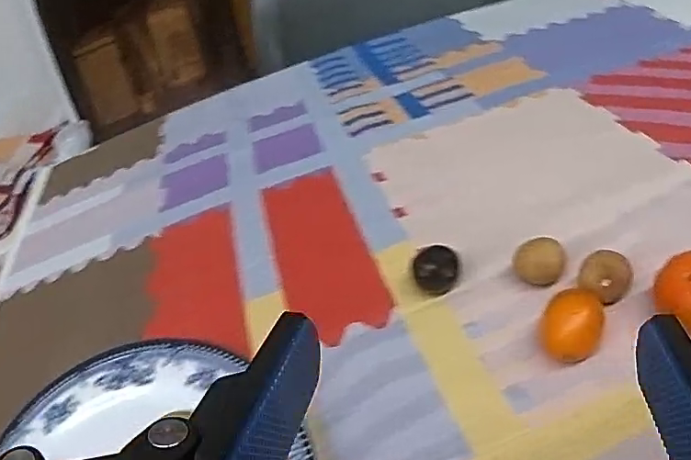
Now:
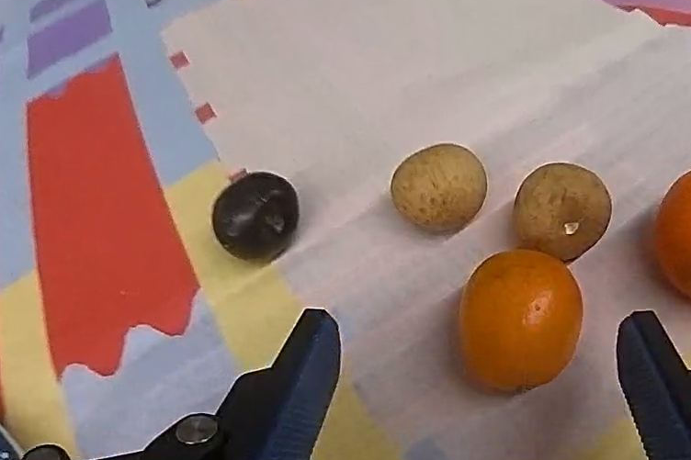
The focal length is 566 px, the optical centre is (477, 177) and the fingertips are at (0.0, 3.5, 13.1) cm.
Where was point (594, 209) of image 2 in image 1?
[620, 273]
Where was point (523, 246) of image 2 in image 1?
[581, 292]
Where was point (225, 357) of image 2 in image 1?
[409, 341]
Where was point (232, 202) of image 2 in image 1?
[424, 258]
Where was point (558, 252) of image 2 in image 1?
[599, 295]
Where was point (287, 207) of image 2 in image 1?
[454, 266]
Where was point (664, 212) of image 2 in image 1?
[657, 276]
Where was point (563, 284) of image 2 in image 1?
[594, 305]
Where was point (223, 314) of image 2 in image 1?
[410, 319]
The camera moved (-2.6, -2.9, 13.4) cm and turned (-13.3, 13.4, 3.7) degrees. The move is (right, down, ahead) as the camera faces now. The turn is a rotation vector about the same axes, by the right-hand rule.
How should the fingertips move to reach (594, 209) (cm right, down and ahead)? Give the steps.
In image 1: (620, 273)
Lens distortion: small
Without the rotation = (620, 273) rotated by (13.3, -13.4, -3.7) degrees = (485, 134)
Disparity in x = 485 − 594 = -109 px
Pixels from centre = 485 − 477 = 8 px
Depth = (focal length × move right − pixels from centre × move ahead) / disparity = (566 × (-2.6) − 8 × 13.4) / (-109) = (-1471.6 − 107.2) / (-109) = -1578.8 / (-109) = 14.5 cm
Right of the camera = (x − centre x) × depth / focal length = (594 − 477) × 14.5 / 566 = 3.0 cm
Down from the camera = (y − centre y) × depth / focal length = (209 − 177) × 14.5 / 566 = 0.8 cm
Offset = (right, down, depth) − fingertips = (3.0, 0.8, 14.5) − (0.0, 3.5, 13.1) = (3.0, -2.7, 1.4) cm
If I closed now, would that point be between the fingertips? no
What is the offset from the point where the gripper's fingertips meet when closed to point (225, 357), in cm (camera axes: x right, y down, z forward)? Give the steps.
In image 1: (409, 341)
Lens distortion: too large to triangulate
Depth by eye ≈ 14.4 cm
Right of the camera ≈ -7.2 cm
Down from the camera ≈ 5.1 cm
Offset = (right, down, depth) − fingertips = (-7.2, 5.1, 14.4) − (0.0, 3.5, 13.1) = (-7.2, 1.6, 1.3) cm
If I closed now, would that point be between the fingertips? no
